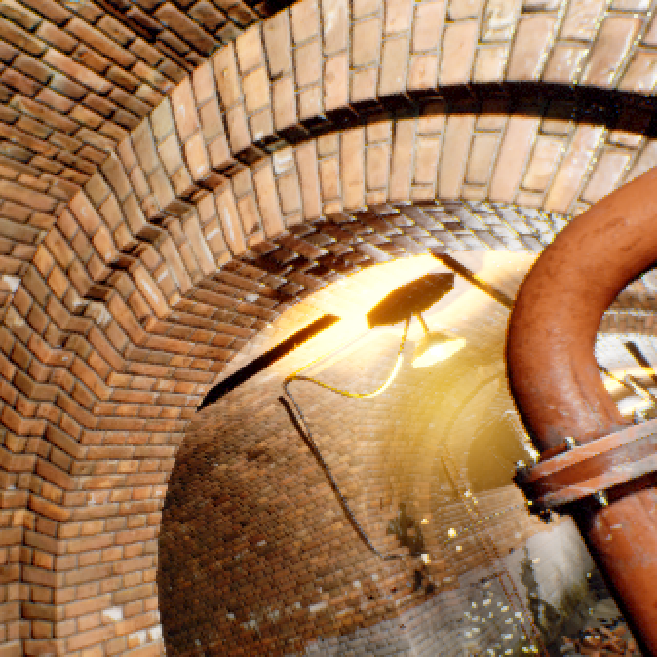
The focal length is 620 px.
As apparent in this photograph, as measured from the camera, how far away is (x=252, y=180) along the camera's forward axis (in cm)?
250

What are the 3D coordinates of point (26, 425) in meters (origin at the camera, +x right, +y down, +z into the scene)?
(-1.48, 0.48, 2.84)

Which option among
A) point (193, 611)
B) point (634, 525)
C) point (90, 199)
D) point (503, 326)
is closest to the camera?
point (634, 525)

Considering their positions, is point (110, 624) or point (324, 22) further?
point (110, 624)

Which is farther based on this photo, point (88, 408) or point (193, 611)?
point (193, 611)

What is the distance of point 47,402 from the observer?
2902mm

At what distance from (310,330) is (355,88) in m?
3.09

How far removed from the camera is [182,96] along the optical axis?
2540 millimetres

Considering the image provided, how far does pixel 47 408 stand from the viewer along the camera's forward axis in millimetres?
2914

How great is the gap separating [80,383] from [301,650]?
6215 mm

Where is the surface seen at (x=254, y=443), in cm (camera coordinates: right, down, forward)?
(-87, 134, 698)

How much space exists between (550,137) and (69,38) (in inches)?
65.7

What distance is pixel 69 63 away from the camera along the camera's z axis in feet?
7.83

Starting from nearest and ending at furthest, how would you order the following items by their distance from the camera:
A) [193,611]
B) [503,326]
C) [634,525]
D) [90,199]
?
1. [634,525]
2. [90,199]
3. [503,326]
4. [193,611]

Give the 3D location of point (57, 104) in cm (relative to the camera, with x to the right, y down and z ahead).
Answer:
(-109, -88, 250)

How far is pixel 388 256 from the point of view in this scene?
289 cm

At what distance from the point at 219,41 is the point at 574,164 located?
1421 mm

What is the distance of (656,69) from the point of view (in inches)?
69.4

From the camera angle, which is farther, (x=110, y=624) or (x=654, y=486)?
(x=110, y=624)

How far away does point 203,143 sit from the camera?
8.11 ft

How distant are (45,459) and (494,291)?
458 cm

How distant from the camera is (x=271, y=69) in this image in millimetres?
2347

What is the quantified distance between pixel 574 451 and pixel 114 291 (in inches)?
81.1
